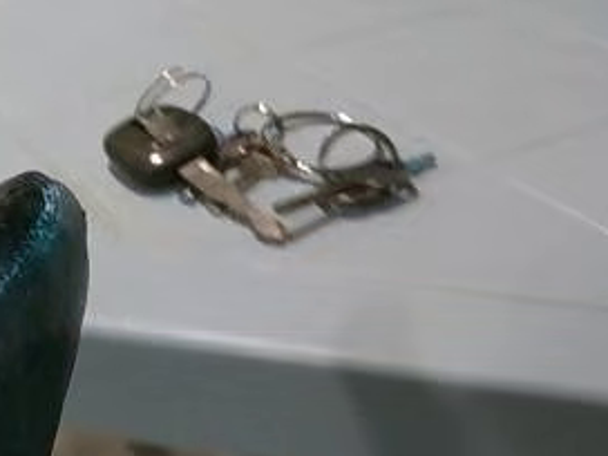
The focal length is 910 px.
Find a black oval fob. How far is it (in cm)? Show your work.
Position in the image: (148, 150)
Endpoints: (119, 176), (197, 116)
Size in pixels = sqrt((197 - 119)**2 + (176 - 116)**2) = 98 px
Actual size ~ 3.2 cm
Distance from the camera = focal length * actual size / size in pixels = 910 * 3.2 / 98 = 29.7 cm
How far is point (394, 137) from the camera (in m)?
0.319
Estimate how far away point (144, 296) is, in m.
0.250
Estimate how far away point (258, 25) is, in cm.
40.1
